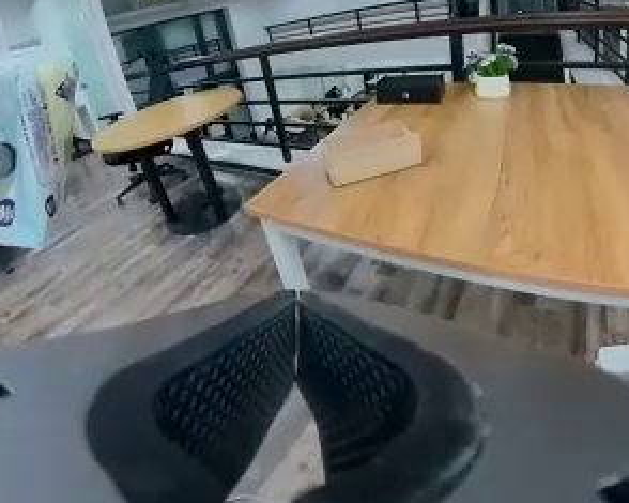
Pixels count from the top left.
Given pixel (341, 193) and pixel (473, 97), return the one closer to the camera.

The closer one is pixel (341, 193).

Give me the depth of pixel (270, 234). No need to be exact.

Estimated at 84 centimeters.

I need to know: is pixel (93, 1) nearer the camera than pixel (595, 272) is? Answer yes or no.

No

Compute the depth of pixel (443, 309) in camera coordinates. No need to be exact.

It's about 134 centimeters away.

